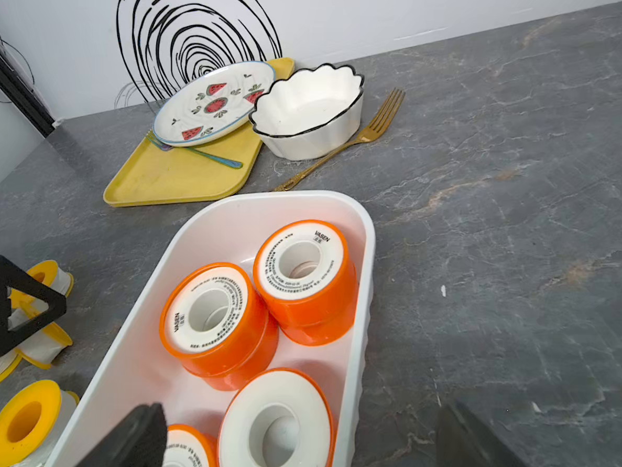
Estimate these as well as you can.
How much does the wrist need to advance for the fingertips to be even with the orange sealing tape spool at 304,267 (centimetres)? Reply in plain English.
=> Ignoring sideways offset, the orange sealing tape spool at 304,267 is ahead of the fingertips along the approach axis by 15.1 centimetres.
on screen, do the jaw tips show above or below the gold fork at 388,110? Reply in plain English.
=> The jaw tips appear below the gold fork at 388,110 in the camera image.
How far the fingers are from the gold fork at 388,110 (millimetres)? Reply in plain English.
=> From the end effector fingertips to the gold fork at 388,110 it is 380 millimetres.
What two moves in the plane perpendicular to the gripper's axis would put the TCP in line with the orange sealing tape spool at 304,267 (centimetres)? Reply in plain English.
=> In the end effector's frame, pointing the fingers straight at the orange sealing tape spool at 304,267 calls for a shift of 0.2 centimetres right and 5.4 centimetres down.
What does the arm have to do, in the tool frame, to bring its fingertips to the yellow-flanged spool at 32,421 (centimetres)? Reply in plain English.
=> Measured from the fingertips in the end effector's frame, the yellow-flanged spool at 32,421 lies 21.4 centimetres left, 17.0 centimetres down and 11.9 centimetres forward.
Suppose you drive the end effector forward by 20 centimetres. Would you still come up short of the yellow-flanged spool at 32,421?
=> no
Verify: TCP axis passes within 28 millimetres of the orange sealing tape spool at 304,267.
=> no
